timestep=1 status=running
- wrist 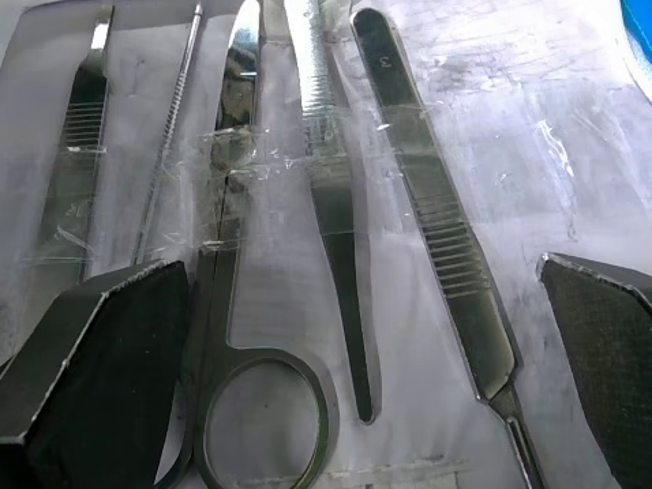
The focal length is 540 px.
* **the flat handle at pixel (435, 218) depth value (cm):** 10.7
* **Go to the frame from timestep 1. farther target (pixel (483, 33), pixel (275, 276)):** pixel (483, 33)
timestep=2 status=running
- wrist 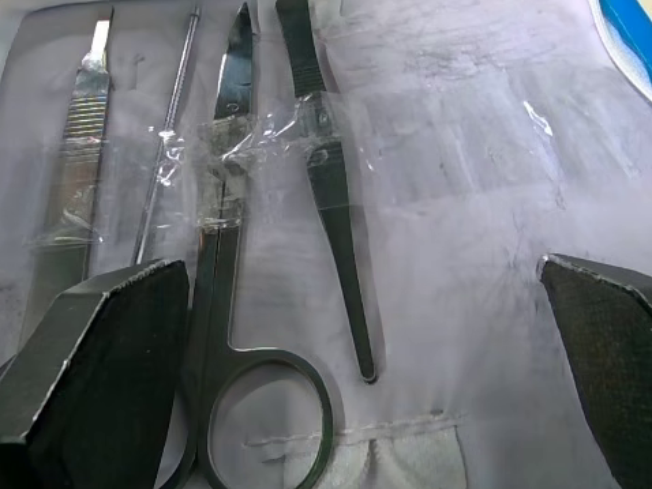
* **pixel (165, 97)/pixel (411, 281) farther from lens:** pixel (165, 97)
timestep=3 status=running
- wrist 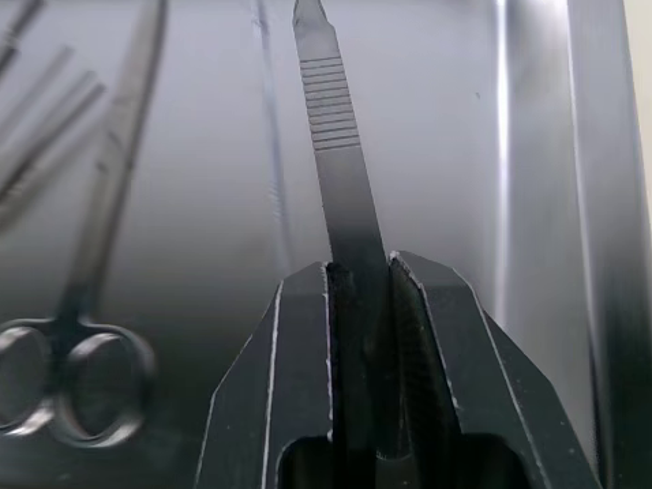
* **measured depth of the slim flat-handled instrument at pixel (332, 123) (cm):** 11.3
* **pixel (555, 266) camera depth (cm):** 11.8
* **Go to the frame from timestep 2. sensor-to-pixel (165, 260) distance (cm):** 10.3
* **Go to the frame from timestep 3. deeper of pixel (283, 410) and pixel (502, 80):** pixel (502, 80)
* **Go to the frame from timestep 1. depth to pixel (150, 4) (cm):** 14.7
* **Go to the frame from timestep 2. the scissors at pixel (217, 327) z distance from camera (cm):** 9.7
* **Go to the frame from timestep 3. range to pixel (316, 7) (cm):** 13.2
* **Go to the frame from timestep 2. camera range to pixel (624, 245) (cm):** 10.2
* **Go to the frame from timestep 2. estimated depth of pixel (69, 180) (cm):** 12.0
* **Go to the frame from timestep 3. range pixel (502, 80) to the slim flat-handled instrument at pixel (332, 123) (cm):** 5.9
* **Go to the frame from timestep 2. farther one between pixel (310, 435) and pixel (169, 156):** pixel (169, 156)
